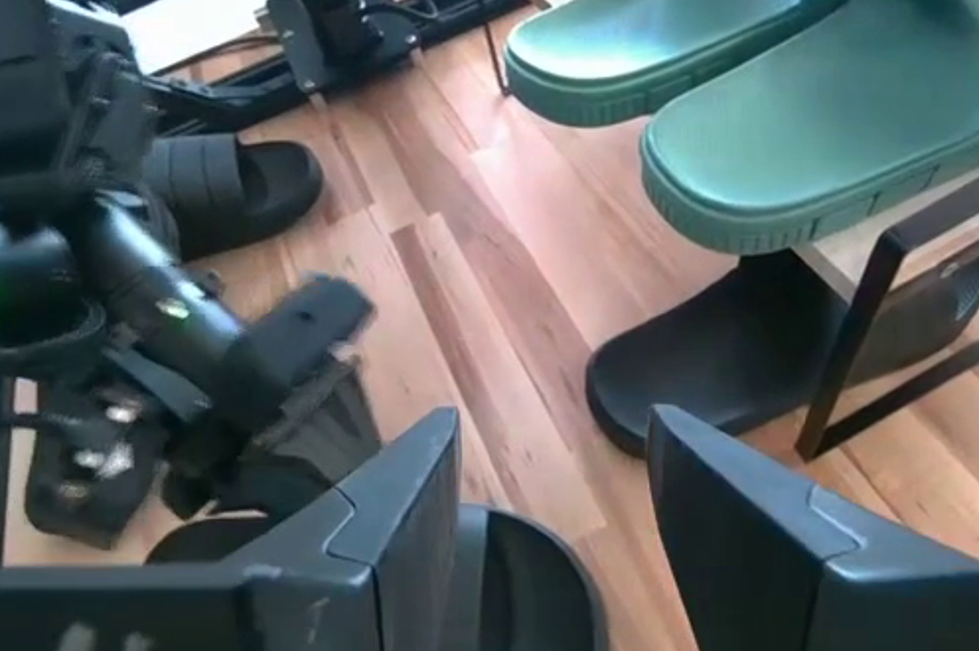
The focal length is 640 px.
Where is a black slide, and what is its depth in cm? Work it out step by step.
Position in the image: (237, 190)
Endpoints: (221, 134), (250, 240)
Size in pixels = √((250 - 221)² + (240 - 134)²) = 110 px
True size ≈ 9.4 cm
Depth = focal length · true size / size in pixels = 640 · 9.4 / 110 = 54.7 cm
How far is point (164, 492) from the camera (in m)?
0.24
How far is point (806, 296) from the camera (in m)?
0.39
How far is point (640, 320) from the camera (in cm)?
41.8
